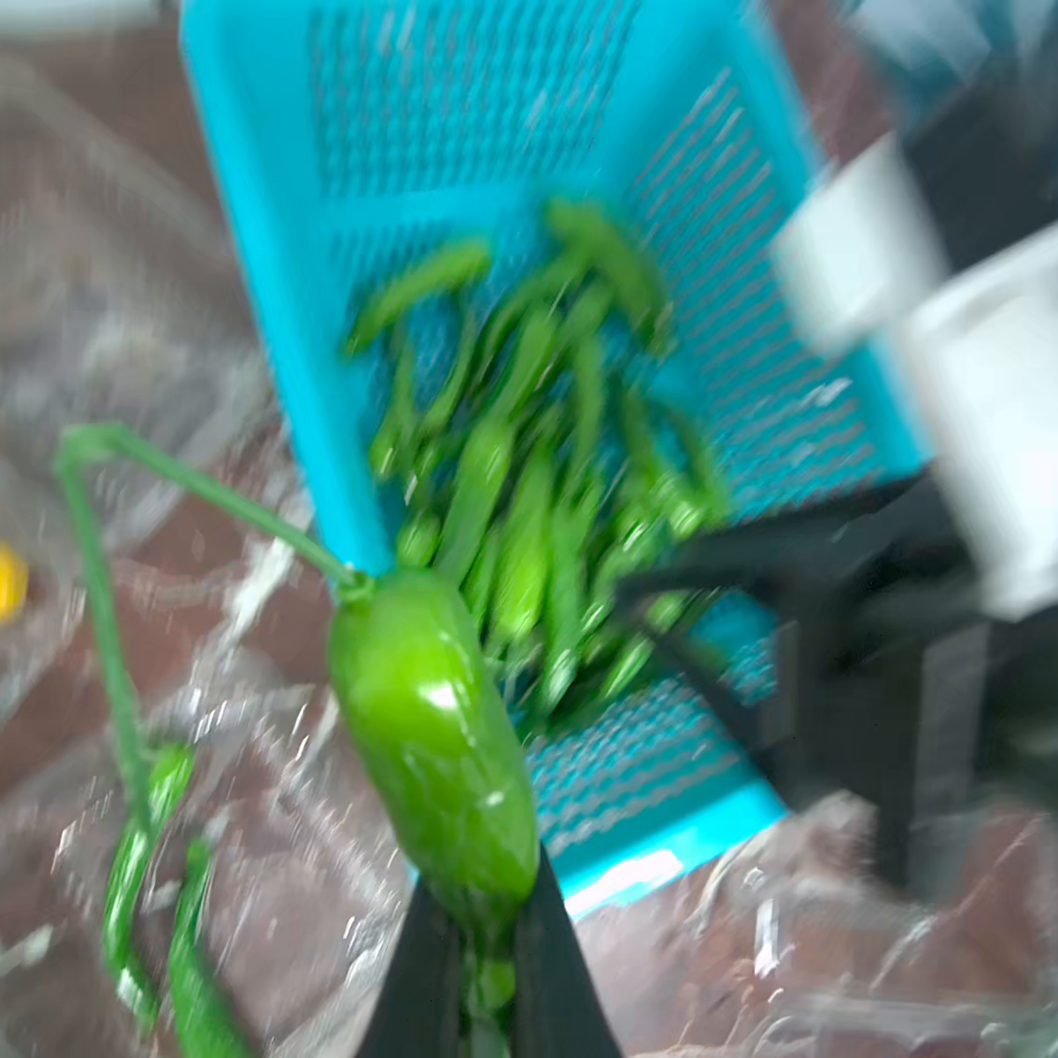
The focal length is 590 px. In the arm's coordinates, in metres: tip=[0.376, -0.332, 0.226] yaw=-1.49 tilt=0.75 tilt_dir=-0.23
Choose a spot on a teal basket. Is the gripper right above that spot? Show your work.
Teal basket: pixel (401, 122)
Going straight down, the gripper lands at: (368, 739)
Error right in the picture ≈ -0.001 m
Error up in the picture ≈ 0.283 m
Picture right, in the arm's axes = (cos(yaw), sin(yaw)) = (cos(-1.49), sin(-1.49)) = (0.081, -0.997)
Picture up, in the arm's axes = (-sin(yaw), cos(yaw)) = (0.997, 0.081)
Move = error right × picture right + error up × picture up = -0.001 × (0.081, -0.997) + 0.283 × (0.997, 0.081) = (0.282, 0.024) m
New position = tip + move = (0.376, -0.332) + (0.282, 0.024) = (0.658, -0.308) m
Distance to move = √(0.282² + 0.024²) = 0.283 m
Lined up (within 0.02 m)? 0.283 ≥ 0.02, so no
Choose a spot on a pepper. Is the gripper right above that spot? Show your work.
Pepper: pixel (460, 262)
Going straight down, the gripper lands at: (368, 739)
Error right in the picture ≈ 0.038 m
Error up in the picture ≈ 0.240 m
Picture right, in the arm's axes = (cos(yaw), sin(yaw)) = (cos(-1.49), sin(-1.49)) = (0.081, -0.997)
Picture up, in the arm's axes = (-sin(yaw), cos(yaw)) = (0.997, 0.081)
Move = error right × picture right + error up × picture up = 0.038 × (0.081, -0.997) + 0.240 × (0.997, 0.081) = (0.242, -0.018) m
New position = tip + move = (0.376, -0.332) + (0.242, -0.018) = (0.618, -0.350) m
Distance to move = √(0.242² + (-0.018)²) = 0.243 m
Lined up (within 0.02 m)? 0.243 ≥ 0.02, so no
